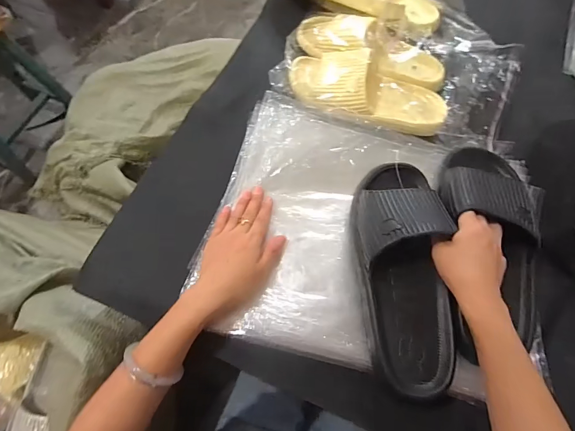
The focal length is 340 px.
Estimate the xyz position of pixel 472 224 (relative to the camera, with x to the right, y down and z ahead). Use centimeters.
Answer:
(20.6, 1.0, 37.9)

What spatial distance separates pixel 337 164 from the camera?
47.8cm

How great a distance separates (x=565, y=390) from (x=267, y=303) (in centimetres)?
38.3

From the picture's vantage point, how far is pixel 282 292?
1.337 feet

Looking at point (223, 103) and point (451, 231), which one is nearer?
point (451, 231)

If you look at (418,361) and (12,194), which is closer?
(418,361)

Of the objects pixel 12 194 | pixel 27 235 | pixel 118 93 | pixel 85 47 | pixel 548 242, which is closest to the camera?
pixel 548 242

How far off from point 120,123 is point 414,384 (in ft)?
2.950

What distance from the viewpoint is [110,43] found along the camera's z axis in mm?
1751

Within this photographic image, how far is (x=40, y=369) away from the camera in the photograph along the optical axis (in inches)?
19.70

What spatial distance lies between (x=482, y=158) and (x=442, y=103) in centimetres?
11.4

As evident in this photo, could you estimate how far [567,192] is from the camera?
459 mm

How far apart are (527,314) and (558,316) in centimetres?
9.8

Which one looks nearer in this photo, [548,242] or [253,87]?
[548,242]

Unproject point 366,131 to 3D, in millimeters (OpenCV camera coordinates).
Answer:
(111, -119, 483)

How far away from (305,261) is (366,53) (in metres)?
0.333

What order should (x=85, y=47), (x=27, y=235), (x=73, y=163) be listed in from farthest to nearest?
(x=85, y=47) > (x=73, y=163) > (x=27, y=235)

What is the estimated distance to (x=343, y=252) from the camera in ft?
1.416

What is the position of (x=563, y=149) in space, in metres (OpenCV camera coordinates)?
(0.397, -0.095, 0.490)

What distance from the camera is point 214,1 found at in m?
1.991

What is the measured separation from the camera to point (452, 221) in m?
0.392

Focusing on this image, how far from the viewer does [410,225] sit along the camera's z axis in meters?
0.389

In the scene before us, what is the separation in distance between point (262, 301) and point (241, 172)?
0.176 metres
